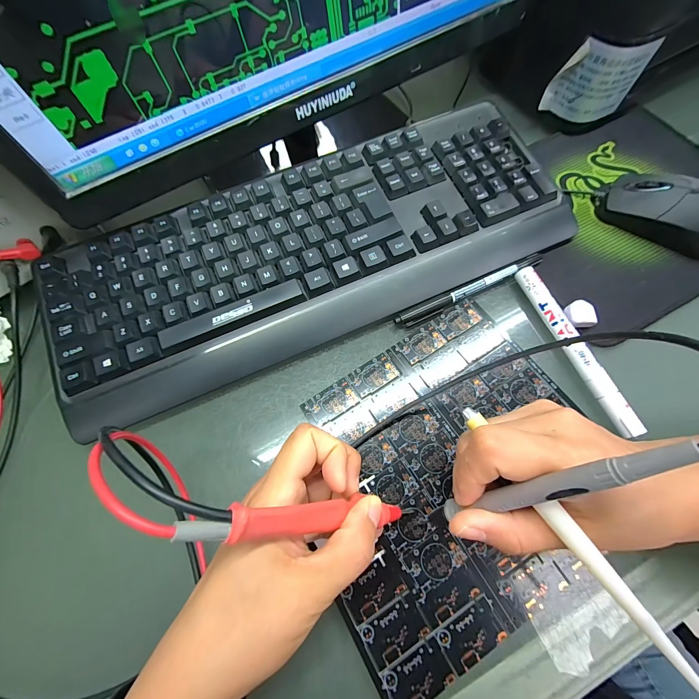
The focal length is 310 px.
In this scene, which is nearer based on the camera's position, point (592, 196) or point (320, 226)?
point (320, 226)

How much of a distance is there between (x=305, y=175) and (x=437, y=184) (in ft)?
0.38

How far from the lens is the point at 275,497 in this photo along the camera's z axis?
0.493 ft

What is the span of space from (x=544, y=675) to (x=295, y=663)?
0.15 meters

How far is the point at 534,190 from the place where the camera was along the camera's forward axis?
0.880 ft

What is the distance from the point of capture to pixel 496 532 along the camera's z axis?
148 mm

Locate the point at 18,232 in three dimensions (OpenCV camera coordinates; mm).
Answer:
(-273, -96, 258)

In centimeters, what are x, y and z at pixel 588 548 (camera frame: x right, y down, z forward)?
(10.7, 8.9, 14.0)

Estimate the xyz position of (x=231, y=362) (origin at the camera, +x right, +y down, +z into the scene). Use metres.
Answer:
(-0.094, 0.011, 0.248)

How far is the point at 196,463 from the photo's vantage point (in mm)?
232

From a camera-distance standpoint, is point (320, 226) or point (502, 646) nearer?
point (502, 646)

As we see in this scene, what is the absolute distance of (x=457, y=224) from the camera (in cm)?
26.1

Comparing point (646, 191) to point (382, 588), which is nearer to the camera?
point (382, 588)

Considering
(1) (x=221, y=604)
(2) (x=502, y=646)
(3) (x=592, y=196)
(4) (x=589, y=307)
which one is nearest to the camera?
(1) (x=221, y=604)

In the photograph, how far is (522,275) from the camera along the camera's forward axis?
261 millimetres

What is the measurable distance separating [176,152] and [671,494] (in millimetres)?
370

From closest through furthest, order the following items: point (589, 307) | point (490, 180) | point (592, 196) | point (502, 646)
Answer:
point (502, 646) → point (589, 307) → point (490, 180) → point (592, 196)

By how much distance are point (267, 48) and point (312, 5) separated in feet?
0.14

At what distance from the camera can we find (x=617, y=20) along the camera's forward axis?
0.25 metres

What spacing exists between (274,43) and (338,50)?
51mm

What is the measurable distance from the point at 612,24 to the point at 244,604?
473 millimetres

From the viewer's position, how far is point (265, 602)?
13.2 cm

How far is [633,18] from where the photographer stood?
0.25m
